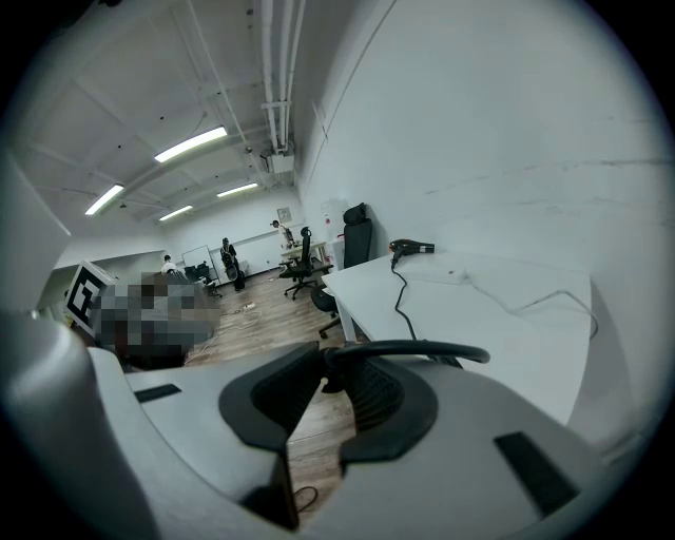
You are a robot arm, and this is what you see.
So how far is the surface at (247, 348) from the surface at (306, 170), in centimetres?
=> It comes to 343.9 cm.
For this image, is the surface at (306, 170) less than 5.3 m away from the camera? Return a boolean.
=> true
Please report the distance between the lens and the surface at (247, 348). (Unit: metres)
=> I'd say 1.612 m.
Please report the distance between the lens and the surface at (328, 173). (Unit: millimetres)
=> Around 2045 mm.
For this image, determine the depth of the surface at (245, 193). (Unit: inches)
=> Somewhere near 178.0 in.
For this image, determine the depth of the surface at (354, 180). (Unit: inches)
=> Maybe 56.3 in.
